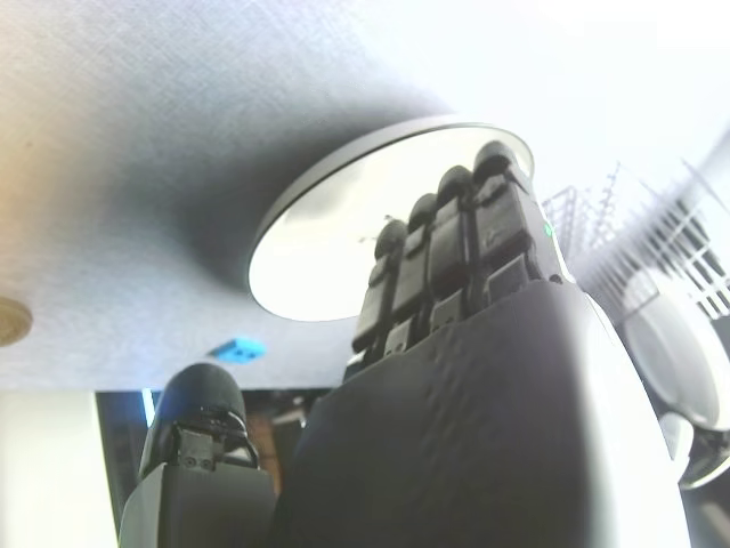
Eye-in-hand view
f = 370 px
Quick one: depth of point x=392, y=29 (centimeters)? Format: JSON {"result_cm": 15.1}
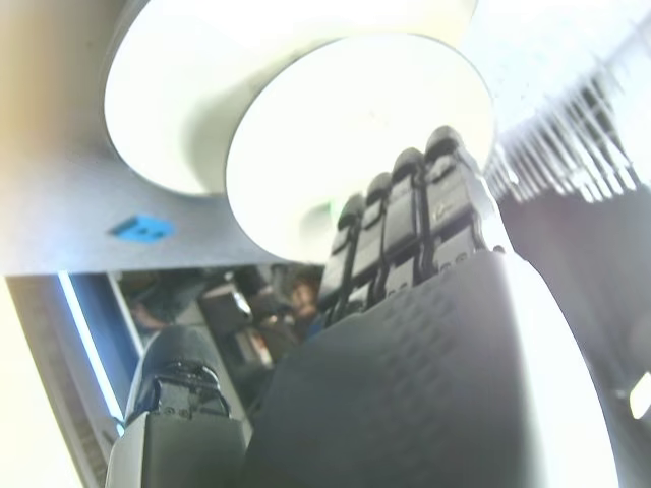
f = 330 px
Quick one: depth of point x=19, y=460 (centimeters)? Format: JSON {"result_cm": 35.1}
